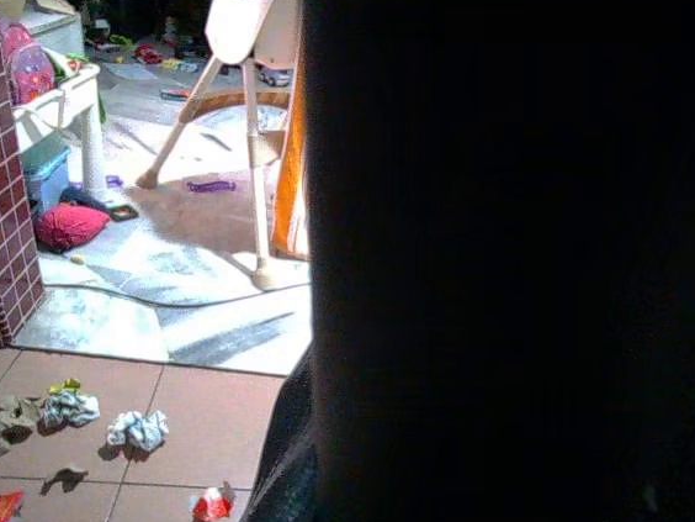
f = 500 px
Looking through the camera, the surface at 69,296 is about 119.8 cm away.
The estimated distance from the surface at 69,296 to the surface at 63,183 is 40.8 cm.
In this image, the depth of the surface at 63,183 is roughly 143.3 cm.
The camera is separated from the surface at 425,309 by 6.0 cm.
